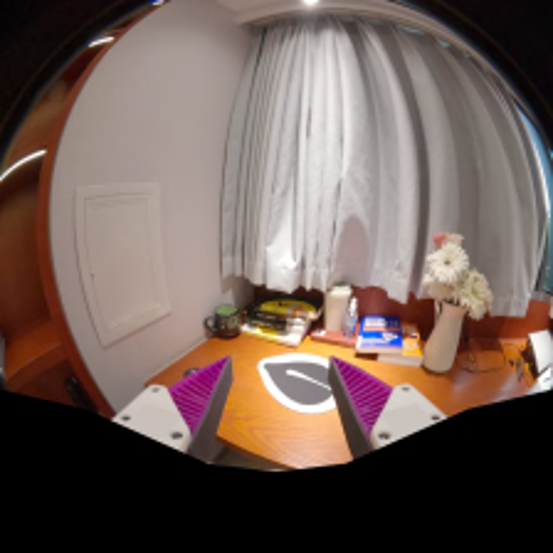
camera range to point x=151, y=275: 19.0 inches.
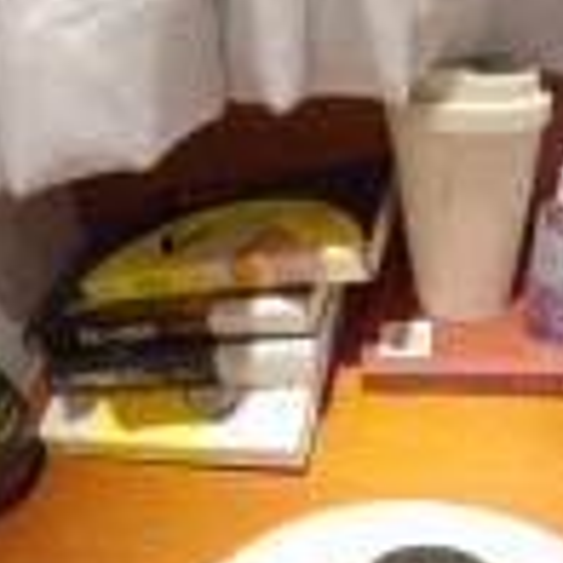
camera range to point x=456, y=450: 10.4 inches.
